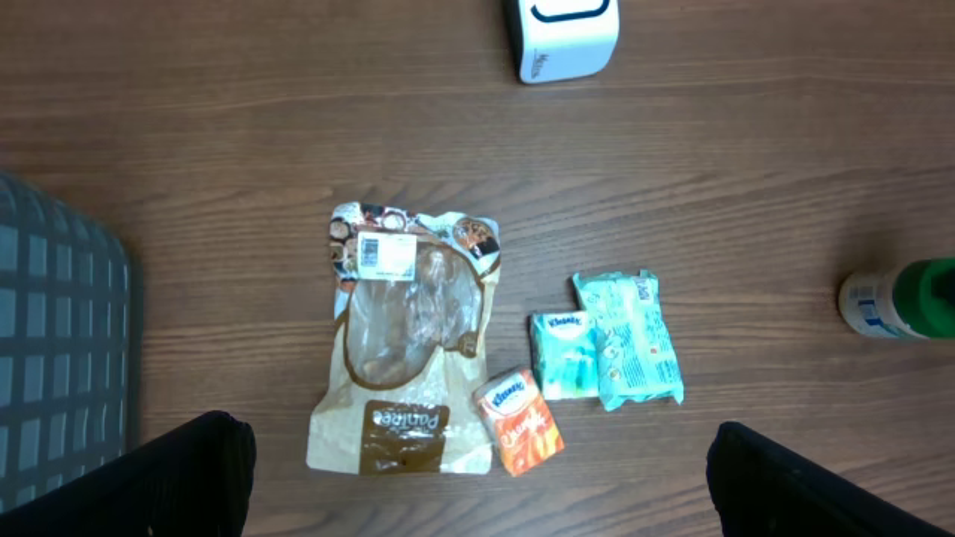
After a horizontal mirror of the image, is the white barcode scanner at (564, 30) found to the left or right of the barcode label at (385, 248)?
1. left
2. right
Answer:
1.
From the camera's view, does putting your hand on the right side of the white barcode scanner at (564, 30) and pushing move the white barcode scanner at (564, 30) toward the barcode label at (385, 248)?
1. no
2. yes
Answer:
2.
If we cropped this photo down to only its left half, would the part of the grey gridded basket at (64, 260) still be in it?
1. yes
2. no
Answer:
1.
